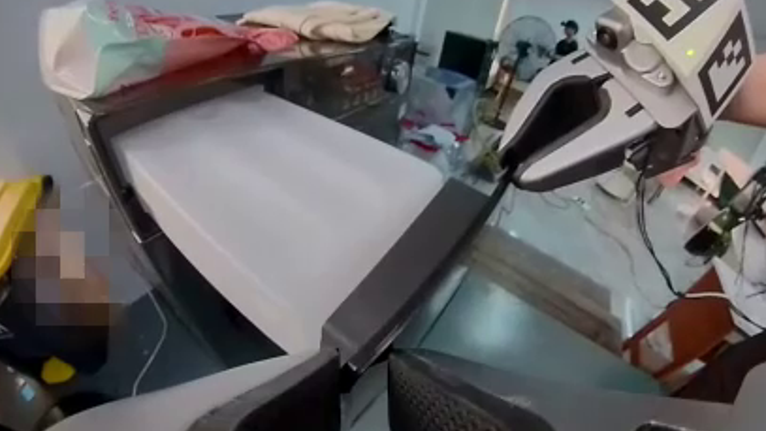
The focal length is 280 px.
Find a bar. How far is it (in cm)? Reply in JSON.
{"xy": [405, 268], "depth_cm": 14.5}
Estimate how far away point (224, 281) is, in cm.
14.4
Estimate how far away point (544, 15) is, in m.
3.71
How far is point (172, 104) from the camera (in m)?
0.23
